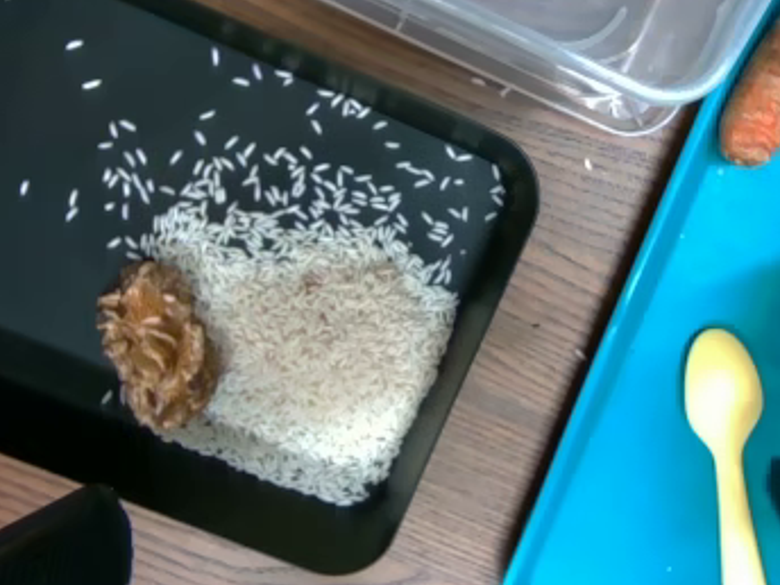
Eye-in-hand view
Should you shift left or right to be lined up with the brown chunk? Tell me briefly.
=> Left, judging by the image.
How far does the hand need to go straight ahead to be even with the brown chunk in meters? Tell me briefly.
=> Approx. 0.179 metres.
